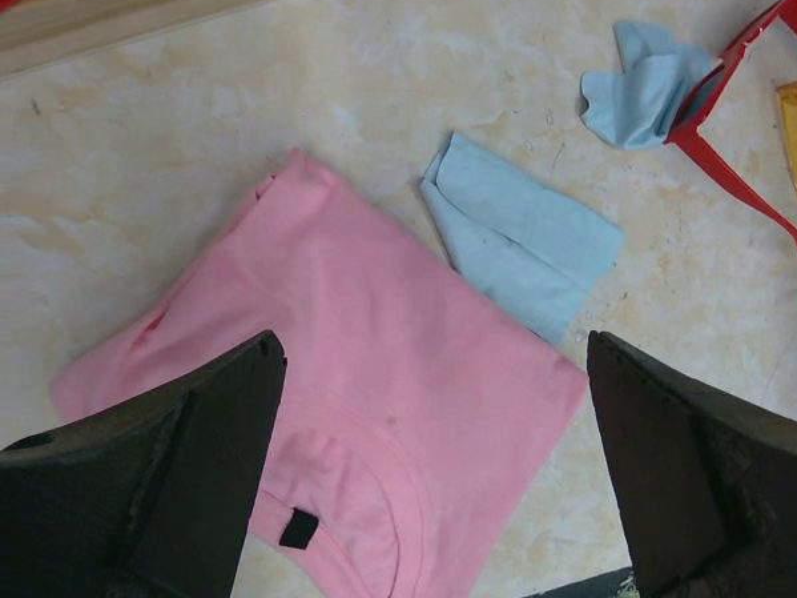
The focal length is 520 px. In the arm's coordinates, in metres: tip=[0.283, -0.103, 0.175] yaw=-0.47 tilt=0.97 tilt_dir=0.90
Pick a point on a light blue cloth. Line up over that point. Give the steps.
Light blue cloth: pixel (527, 245)
Spot straight below the gripper: (368, 332)
Gap right in the image ≈ 0.105 m
Gap up in the image ≈ 0.053 m
Image right, in the arm's axes = (cos(yaw), sin(yaw)) = (cos(-0.47), sin(-0.47)) = (0.892, -0.453)
Image up, in the arm's axes = (-sin(yaw), cos(yaw)) = (0.453, 0.892)
Move = gap right × image right + gap up × image up = 0.105 × (0.892, -0.453) + 0.053 × (0.453, 0.892) = (0.118, 0.000) m
Goal = tip + move = (0.283, -0.103) + (0.118, 0.000) = (0.401, -0.103) m
Length of the move = √(0.118² + 0.000²) = 0.118 m
Lined up before moving (within 0.02 m)? 0.118 ≥ 0.02, so no
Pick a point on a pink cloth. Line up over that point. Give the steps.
Pink cloth: pixel (423, 412)
Spot straight below the gripper: (368, 332)
Gap right in the image ≈ 0.033 m
Gap up in the image ≈ -0.045 m
Image right, in the arm's axes = (cos(yaw), sin(yaw)) = (cos(-0.47), sin(-0.47)) = (0.892, -0.453)
Image up, in the arm's axes = (-sin(yaw), cos(yaw)) = (0.453, 0.892)
Move = gap right × image right + gap up × image up = 0.033 × (0.892, -0.453) + (-0.045) × (0.453, 0.892) = (0.009, -0.055) m
Goal = tip + move = (0.283, -0.103) + (0.009, -0.055) = (0.292, -0.158) m
Length of the move = √(0.009² + (-0.055)²) = 0.056 m
Lined up before moving (within 0.02 m)? 0.056 ≥ 0.02, so no
